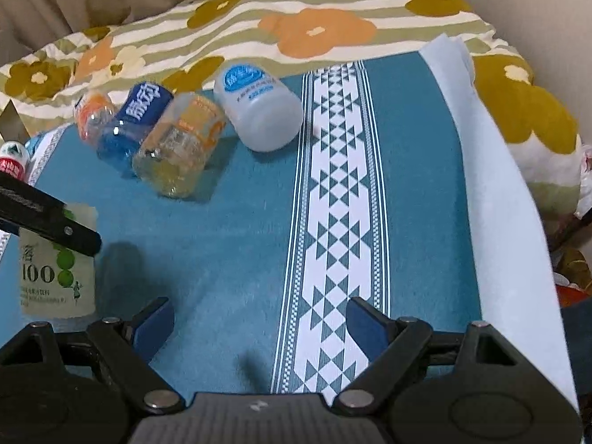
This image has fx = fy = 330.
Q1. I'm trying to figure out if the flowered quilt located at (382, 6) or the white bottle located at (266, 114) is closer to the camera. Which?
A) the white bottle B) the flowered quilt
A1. A

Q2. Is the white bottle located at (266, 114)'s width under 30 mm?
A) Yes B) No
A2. B

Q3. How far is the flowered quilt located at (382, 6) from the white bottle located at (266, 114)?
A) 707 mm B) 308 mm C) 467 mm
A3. A

